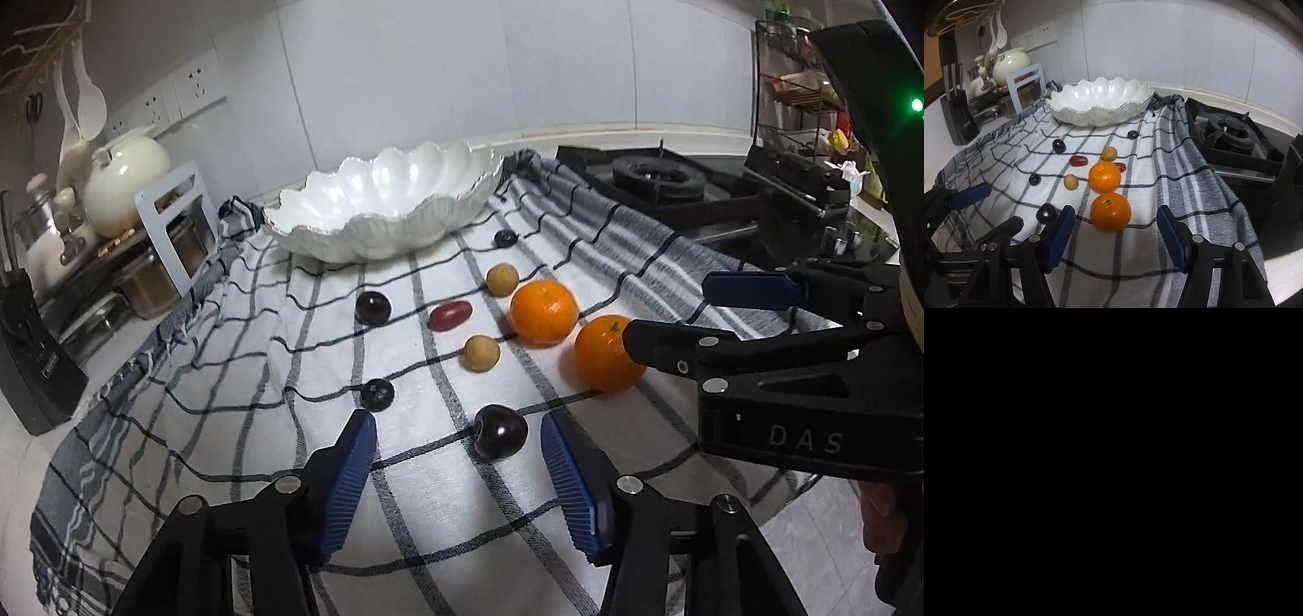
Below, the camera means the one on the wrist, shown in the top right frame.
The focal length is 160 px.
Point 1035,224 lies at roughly 17.6cm from the camera.
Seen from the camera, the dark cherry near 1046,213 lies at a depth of 17.1cm.
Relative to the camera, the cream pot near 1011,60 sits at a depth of 38.5cm.
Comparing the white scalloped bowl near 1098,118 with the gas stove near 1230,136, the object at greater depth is the white scalloped bowl.
